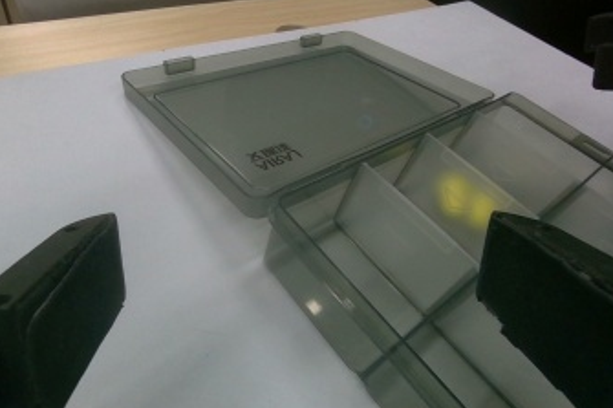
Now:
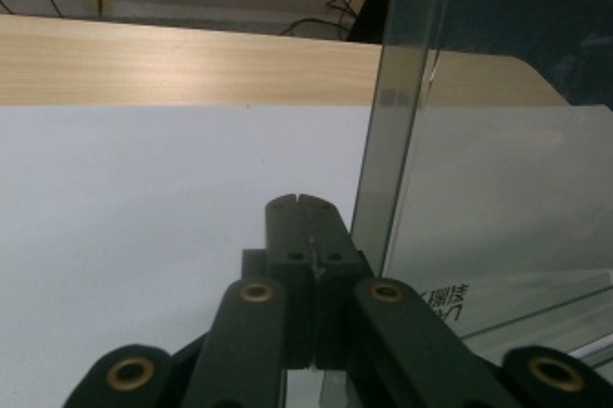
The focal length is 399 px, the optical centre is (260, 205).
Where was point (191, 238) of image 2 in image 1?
[137, 139]
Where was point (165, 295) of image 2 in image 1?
[125, 175]
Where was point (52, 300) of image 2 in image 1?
[37, 193]
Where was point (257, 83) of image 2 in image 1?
[170, 41]
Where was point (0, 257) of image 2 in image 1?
out of view
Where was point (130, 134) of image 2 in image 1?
[69, 83]
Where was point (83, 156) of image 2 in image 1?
[34, 103]
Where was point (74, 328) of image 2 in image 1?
[59, 205]
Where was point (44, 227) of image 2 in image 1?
[17, 151]
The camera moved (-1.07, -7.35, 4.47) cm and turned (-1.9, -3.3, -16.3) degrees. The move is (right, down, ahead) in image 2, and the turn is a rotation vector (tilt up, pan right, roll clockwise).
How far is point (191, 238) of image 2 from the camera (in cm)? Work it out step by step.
Same point in image 1: (137, 139)
Lens distortion: small
Corrected for the turn = (137, 139) rotated by (1.9, 3.3, 16.3) degrees = (186, 98)
Disparity in y = 98 - 238 = -140 px
Pixels from centre = 98 - 205 = -107 px
Depth = (focal length * move down - pixels from centre * move ahead) / disparity = (399 * (-7.35) - (-107) * 4.47) / (-140) = (-2932.65 - (-478.29)) / (-140) = -2454.36 / (-140) = 17.5 cm
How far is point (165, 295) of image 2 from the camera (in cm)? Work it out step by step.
Same point in image 1: (125, 175)
Lens distortion: small
Corrected for the turn = (125, 175) rotated by (1.9, 3.3, 16.3) degrees = (165, 129)
Disparity in y = 129 - 295 = -166 px
Pixels from centre = 129 - 205 = -76 px
Depth = (focal length * move down - pixels from centre * move ahead) / disparity = (399 * (-7.35) - (-76) * 4.47) / (-166) = (-2932.65 - (-339.72)) / (-166) = -2592.93 / (-166) = 15.6 cm
